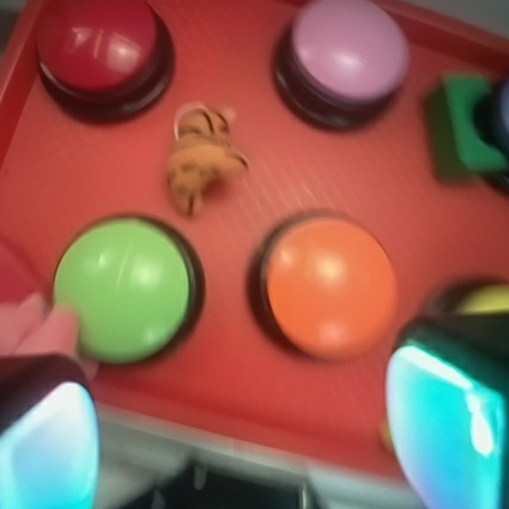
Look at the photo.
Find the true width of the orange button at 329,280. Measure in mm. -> 72 mm
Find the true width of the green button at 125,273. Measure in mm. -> 62 mm
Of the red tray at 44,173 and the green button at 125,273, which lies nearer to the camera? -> the green button
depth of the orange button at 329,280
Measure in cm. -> 21.5 cm
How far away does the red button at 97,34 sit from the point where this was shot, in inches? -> 8.7 in
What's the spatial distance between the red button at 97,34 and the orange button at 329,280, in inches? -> 7.6 in
